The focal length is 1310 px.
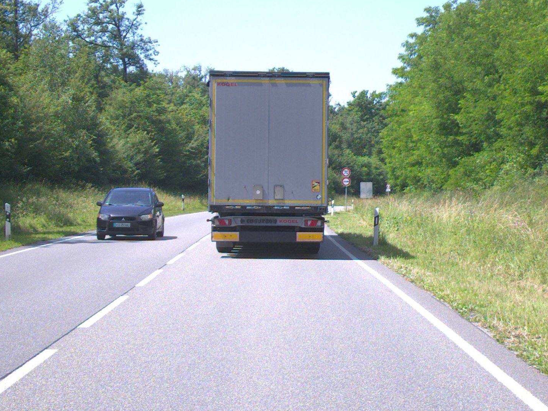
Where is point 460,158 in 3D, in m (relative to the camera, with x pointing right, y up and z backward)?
(8.74, 2.18, -61.19)

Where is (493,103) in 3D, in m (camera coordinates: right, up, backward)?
(9.14, 4.21, -54.31)

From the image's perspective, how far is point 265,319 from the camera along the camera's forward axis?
15.0 m

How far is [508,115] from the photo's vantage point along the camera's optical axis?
2047 inches

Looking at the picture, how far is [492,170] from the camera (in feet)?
177

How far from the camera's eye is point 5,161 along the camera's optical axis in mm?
54233

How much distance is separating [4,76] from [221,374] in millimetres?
44180

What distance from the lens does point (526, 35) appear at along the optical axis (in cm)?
4838

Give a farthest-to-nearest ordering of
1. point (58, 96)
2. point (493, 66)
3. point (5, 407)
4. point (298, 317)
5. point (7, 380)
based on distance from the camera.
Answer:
point (58, 96), point (493, 66), point (298, 317), point (7, 380), point (5, 407)

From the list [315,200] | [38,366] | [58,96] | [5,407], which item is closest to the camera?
[5,407]

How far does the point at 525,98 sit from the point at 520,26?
3989 millimetres

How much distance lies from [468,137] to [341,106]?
34.1 metres

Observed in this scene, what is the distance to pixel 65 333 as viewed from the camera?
529 inches

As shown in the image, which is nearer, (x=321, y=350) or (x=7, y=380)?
(x=7, y=380)

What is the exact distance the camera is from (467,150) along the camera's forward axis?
60106mm

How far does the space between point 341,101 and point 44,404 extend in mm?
18412

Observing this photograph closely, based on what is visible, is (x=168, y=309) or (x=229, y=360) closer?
(x=229, y=360)

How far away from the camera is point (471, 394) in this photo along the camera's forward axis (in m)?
9.63

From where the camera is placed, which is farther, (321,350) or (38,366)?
(321,350)

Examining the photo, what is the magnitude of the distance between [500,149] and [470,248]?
26092mm

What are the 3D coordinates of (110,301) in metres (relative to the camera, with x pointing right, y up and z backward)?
(-2.16, -1.25, -17.27)

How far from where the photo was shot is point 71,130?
77.2 m

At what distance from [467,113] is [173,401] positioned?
51.7m
